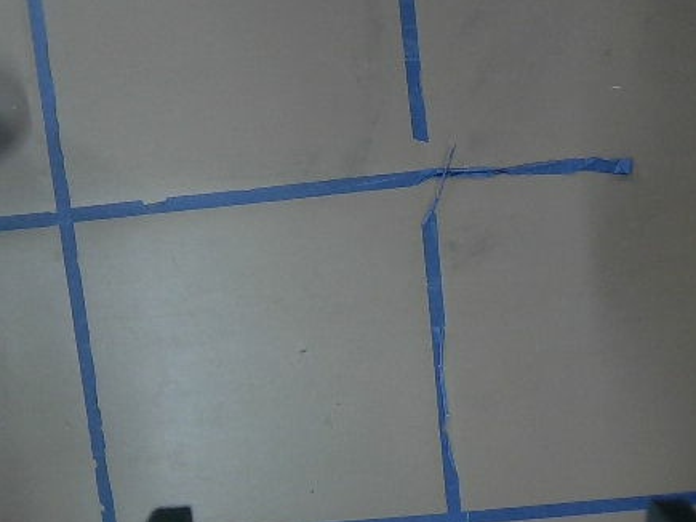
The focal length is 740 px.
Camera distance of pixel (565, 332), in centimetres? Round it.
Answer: about 49cm
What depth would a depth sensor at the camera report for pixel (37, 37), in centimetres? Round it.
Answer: about 49cm
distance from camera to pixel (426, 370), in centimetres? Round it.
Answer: about 50cm
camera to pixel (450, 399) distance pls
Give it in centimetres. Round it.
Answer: about 50cm
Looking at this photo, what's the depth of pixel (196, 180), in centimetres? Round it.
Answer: about 49cm
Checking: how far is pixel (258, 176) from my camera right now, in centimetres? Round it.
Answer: about 49cm
